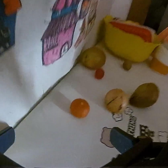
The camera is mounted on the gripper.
[request] Need depth of the tiny red fruit seen at [99, 73] from the camera.
[reply] 33.4 cm
[request] Give an estimate of the distance between the yellow bowl seen at [127, 46] and the tiny red fruit seen at [99, 73].
[reply] 14.7 cm
[request] Which is the more faraway one, the olive-brown fruit seen at [144, 95] or the yellow bowl seen at [127, 46]?
[reply] The yellow bowl
[request] Let me know whether the yellow-brown fruit seen at [93, 58] exceeds 4 cm in width.
[reply] Yes
